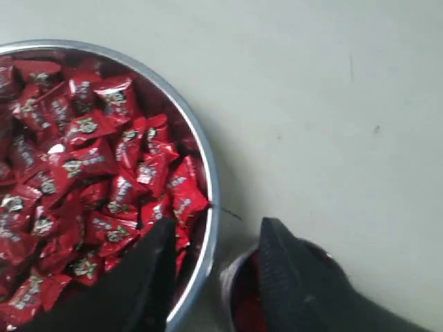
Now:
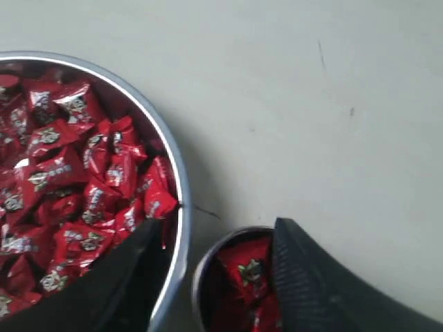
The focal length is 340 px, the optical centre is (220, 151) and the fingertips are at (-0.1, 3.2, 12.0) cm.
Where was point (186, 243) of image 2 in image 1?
[213, 242]
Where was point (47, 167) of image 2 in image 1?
[81, 155]
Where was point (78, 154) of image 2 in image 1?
[111, 146]
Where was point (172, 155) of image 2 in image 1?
[205, 155]
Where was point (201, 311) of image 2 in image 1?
[232, 311]
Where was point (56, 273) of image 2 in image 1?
[86, 259]
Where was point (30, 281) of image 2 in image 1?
[61, 264]
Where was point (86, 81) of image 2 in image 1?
[128, 78]
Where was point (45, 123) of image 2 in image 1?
[81, 112]
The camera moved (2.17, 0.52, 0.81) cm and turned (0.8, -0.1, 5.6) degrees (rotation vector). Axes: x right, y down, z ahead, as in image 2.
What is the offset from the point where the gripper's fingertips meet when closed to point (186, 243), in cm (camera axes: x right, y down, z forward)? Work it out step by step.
Match in image 1: (213, 242)
Lens distortion: small
Corrected for the turn = (213, 242) rotated by (-0.8, 0.1, -5.6) degrees = (223, 247)
Shift in x = 223 − 186 = 37 px
Pixels from centre = 223 − 220 = 3 px
Depth = (focal length × move right − pixels from centre × move ahead) ÷ shift = (340 × 2.17 − 3 × 0.81) ÷ 37 = (737.8 − 2.43) ÷ 37 = 735.37 ÷ 37 = 19.9 cm
Right of the camera = (x − centre x) × depth ÷ focal length = (186 − 220) × 19.9 ÷ 340 = -2.0 cm
Down from the camera = (y − centre y) × depth ÷ focal length = (243 − 151) × 19.9 ÷ 340 = 5.4 cm
Offset = (right, down, depth) − fingertips = (-2.0, 5.4, 19.9) − (-0.1, 3.2, 12.0) = (-1.9, 2.2, 7.9) cm
Between the fingers? no
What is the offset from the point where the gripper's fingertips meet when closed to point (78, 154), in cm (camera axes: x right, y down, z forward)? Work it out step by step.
Match in image 1: (111, 146)
Lens distortion: small
Corrected for the turn = (111, 146) rotated by (-0.8, 0.1, -5.6) degrees = (112, 161)
Shift in x = 112 − 78 = 34 px
Pixels from centre = 112 − 220 = -108 px
Depth = (focal length × move right − pixels from centre × move ahead) ÷ shift = (340 × 2.17 − (-108) × 0.81) ÷ 34 = (737.8 − (-87.48)) ÷ 34 = 825.28 ÷ 34 = 24.3 cm
Right of the camera = (x − centre x) × depth ÷ focal length = (78 − 220) × 24.3 ÷ 340 = -10.1 cm
Down from the camera = (y − centre y) × depth ÷ focal length = (154 − 151) × 24.3 ÷ 340 = 0.2 cm
Offset = (right, down, depth) − fingertips = (-10.1, 0.2, 24.3) − (-0.1, 3.2, 12.0) = (-10.0, -3.0, 12.3) cm
Between the fingers? no
